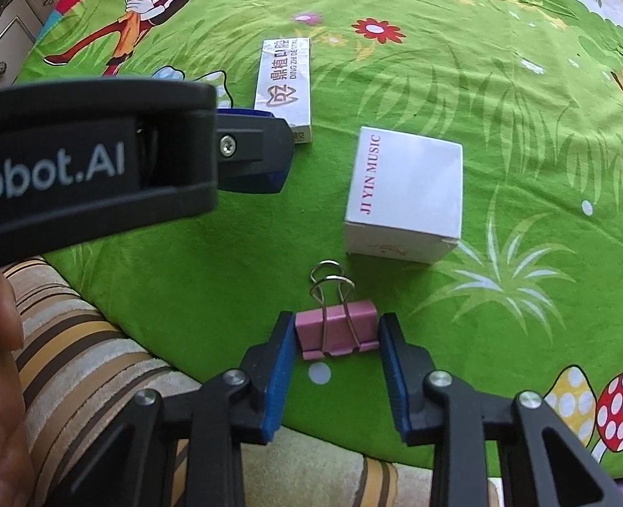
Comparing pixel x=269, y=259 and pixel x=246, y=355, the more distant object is pixel x=269, y=259.
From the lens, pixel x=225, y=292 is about 5.4 inches away.
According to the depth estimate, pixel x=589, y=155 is 5.3 inches from the camera.
